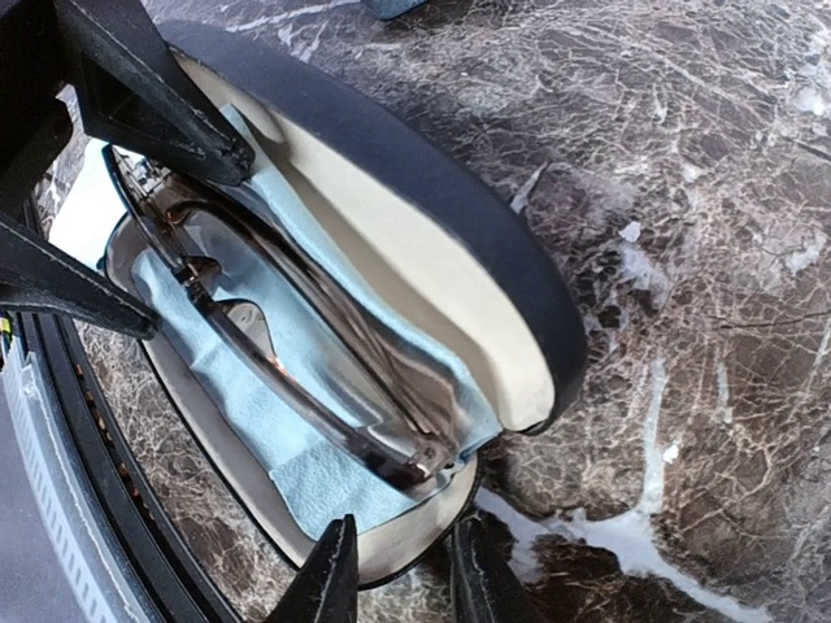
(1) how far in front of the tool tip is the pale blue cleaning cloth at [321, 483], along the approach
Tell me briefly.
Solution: Around 0.7 inches to go.
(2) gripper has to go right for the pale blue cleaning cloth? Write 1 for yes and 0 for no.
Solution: 0
